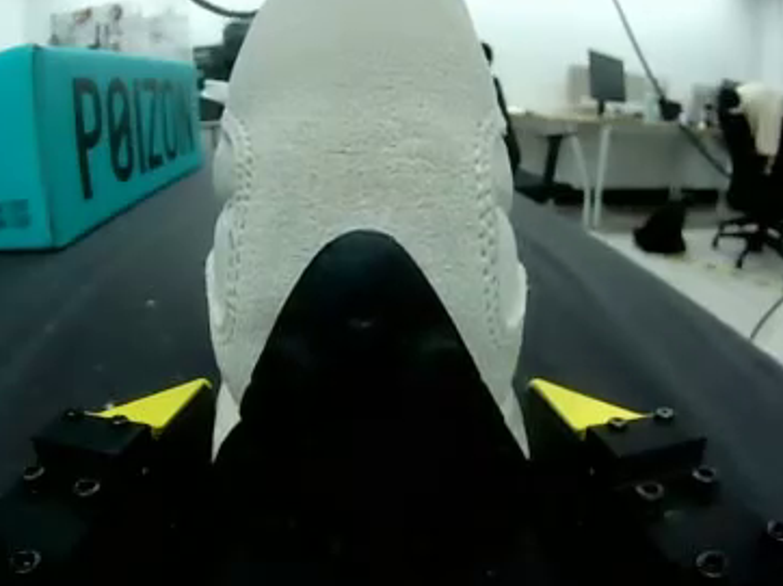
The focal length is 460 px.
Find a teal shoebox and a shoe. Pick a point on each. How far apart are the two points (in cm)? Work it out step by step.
Teal shoebox: at (16, 150), depth ≈ 26.0 cm
Shoe: at (362, 124), depth ≈ 7.2 cm
Gap in the image plane ≈ 26.5 cm
Depth gap = 26.0 - 7.2 = 18.8 cm
Distance = √(gap in the image plane² + depth gap²) = √(26.5² + 18.8²) = 32.5 cm
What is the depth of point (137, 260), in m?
0.273
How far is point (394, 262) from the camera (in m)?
0.064
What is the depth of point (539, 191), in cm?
211.4
